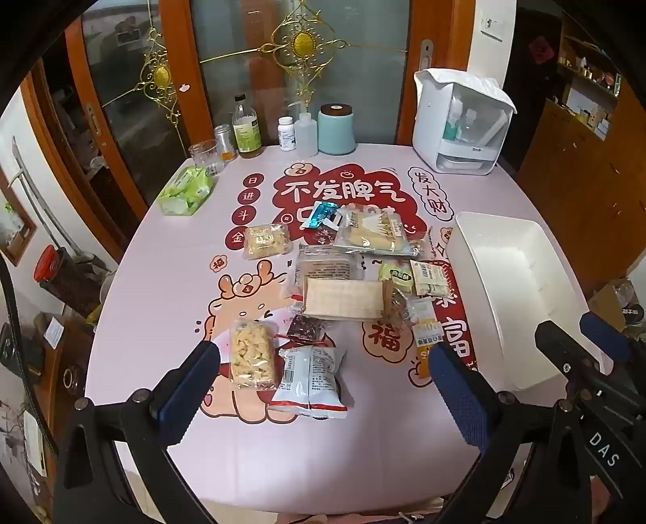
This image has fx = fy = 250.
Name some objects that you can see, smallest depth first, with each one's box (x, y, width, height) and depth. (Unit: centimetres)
- white snack bag: [268, 345, 80, 74]; 26.6 cm
- clear bag of snacks: [230, 321, 47, 68]; 30.8 cm
- clear bag of snacks: [384, 286, 25, 41]; 35.1 cm
- beige rectangular package: [304, 278, 88, 43]; 35.1 cm
- white storage box: [447, 212, 143, 179]; 40.2 cm
- clear bag of snacks: [334, 204, 79, 53]; 41.6 cm
- clear bag of snacks: [244, 223, 48, 37]; 43.3 cm
- white storage box: [413, 69, 103, 106]; 48.0 cm
- blue foil packet: [304, 201, 36, 28]; 48.7 cm
- green tissue pack: [157, 166, 58, 50]; 52.0 cm
- green label bottle: [232, 94, 30, 64]; 57.3 cm
- teal canister: [318, 104, 39, 51]; 59.9 cm
- white pill bottle: [277, 116, 19, 35]; 60.4 cm

